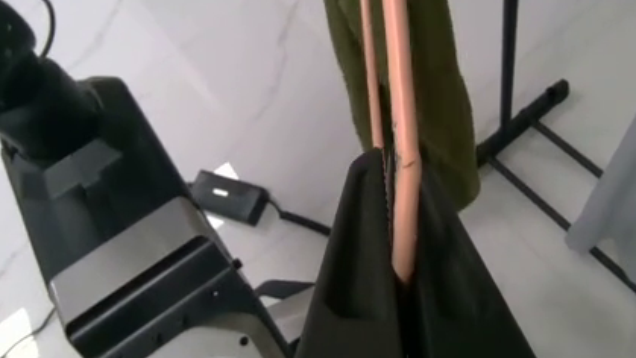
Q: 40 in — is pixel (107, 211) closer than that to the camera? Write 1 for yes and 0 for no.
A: 1
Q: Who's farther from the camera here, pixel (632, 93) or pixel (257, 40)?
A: Farther: pixel (257, 40)
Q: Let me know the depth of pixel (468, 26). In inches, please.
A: Close to 53.3 in.
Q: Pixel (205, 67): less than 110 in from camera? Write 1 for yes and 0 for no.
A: 1
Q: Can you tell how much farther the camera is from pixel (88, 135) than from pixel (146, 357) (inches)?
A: Looks like 3.3 in.
